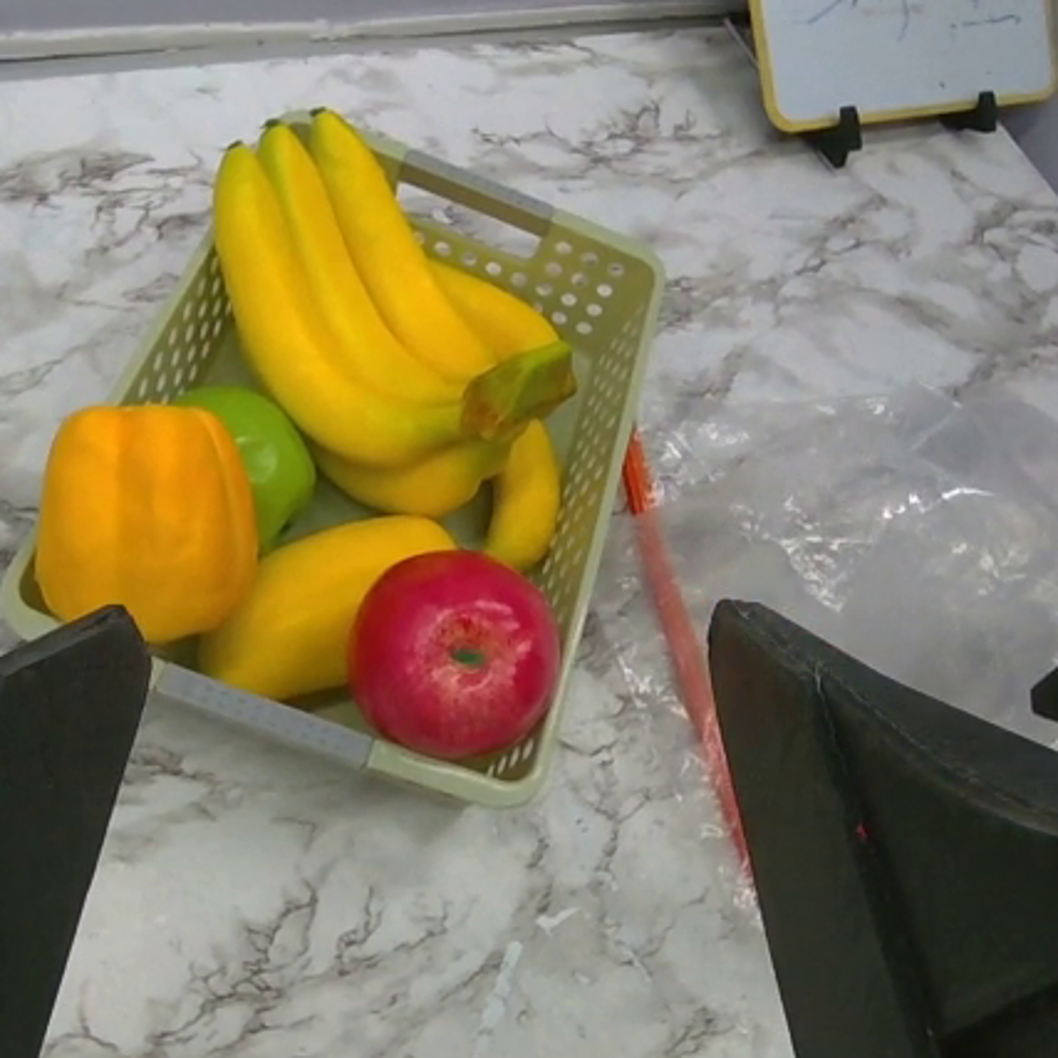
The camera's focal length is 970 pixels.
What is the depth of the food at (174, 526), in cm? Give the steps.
Actual size ~ 7.3 cm
Edge pixels: (40, 511), (254, 535)
Size in pixels = sqrt((254 - 40)**2 + (535 - 511)**2) = 215 px
Depth = focal length * actual size / size in pixels = 970 * 7.3 / 215 = 32.9 cm
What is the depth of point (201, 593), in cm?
33.1
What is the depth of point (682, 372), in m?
0.574
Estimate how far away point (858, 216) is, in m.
0.681
